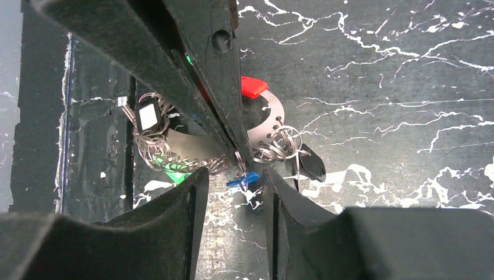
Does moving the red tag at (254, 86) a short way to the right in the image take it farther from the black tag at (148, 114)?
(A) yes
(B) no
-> (A)
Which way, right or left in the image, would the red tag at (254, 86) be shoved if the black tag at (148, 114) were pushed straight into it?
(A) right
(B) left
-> (A)
